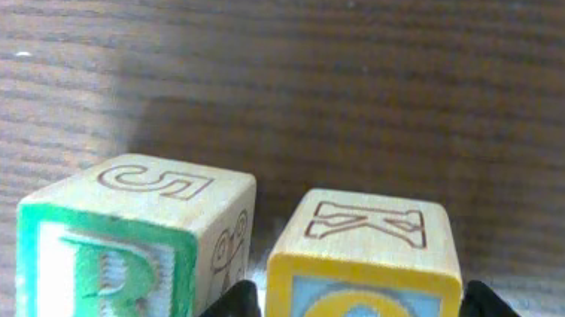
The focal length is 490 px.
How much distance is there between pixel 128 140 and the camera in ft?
0.359

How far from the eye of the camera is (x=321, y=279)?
7.4 centimetres

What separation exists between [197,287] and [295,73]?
0.044 metres

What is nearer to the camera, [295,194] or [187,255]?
[187,255]

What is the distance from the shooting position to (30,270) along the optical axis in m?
0.084

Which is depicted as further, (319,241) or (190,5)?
(190,5)

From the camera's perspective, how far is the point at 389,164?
9.7 centimetres

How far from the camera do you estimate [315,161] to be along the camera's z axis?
0.101 metres

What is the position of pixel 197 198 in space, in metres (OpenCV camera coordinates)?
(-0.015, 0.007, 0.089)

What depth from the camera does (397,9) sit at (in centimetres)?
8.9

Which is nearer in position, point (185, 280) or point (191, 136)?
point (185, 280)

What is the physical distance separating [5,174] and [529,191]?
115 mm

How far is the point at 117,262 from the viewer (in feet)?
0.266

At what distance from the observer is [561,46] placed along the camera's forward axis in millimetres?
83

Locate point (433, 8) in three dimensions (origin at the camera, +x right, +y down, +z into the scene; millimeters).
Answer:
(28, -28, 87)

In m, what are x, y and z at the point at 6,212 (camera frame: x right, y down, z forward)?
(-0.063, 0.012, 0.122)

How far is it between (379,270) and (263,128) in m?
0.042

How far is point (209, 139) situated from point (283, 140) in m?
0.016

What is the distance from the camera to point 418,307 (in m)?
0.071

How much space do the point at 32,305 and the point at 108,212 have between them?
2.2cm

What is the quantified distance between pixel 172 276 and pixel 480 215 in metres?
0.060
